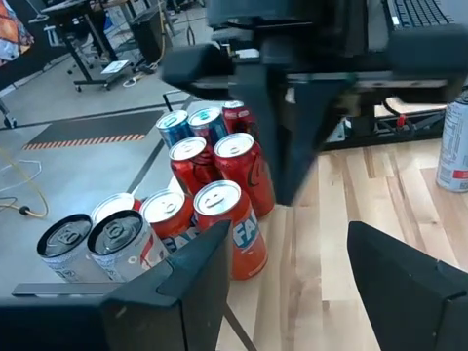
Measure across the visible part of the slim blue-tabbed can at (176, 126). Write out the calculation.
Physical size ≈ 4.7 cm
Edge pixels: (161, 134), (188, 120)
Size in pixels = √((188 − 161)² + (134 − 120)²) = 30 px
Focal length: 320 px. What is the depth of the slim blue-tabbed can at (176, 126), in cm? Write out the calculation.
Depth = focal length × physical size / size in pixels = 320 × 4.7 / 30 = 50.1 cm
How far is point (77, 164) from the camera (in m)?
2.653
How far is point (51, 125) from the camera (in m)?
3.453
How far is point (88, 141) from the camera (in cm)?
294.1
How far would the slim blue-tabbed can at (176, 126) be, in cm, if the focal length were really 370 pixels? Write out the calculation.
Depth = focal length × physical size / size in pixels = 370 × 4.7 / 30 = 58.0 cm
